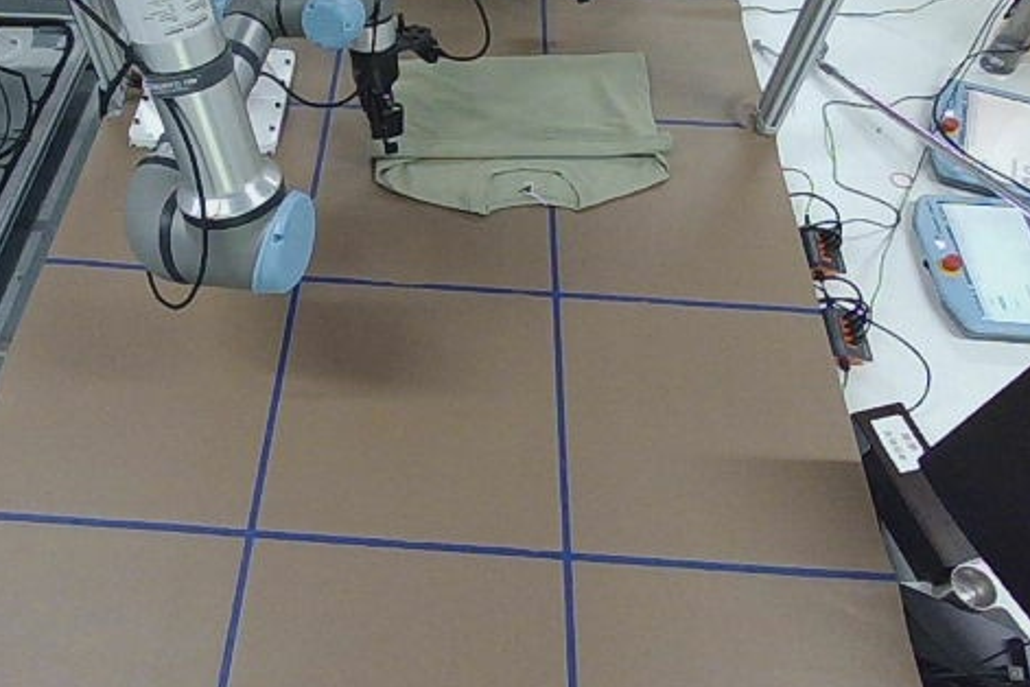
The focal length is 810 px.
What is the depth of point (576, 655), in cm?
93.8
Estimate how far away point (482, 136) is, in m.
1.423
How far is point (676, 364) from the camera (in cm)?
116.8
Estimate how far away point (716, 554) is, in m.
1.005
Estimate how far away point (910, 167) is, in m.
1.540
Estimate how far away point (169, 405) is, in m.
1.123
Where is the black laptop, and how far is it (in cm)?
(1026, 473), 86.1 cm
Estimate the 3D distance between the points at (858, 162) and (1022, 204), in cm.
27.1
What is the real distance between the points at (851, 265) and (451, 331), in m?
0.741
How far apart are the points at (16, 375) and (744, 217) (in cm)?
115.2
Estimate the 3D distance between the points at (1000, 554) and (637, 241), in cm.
62.0
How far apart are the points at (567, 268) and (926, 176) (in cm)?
78.9
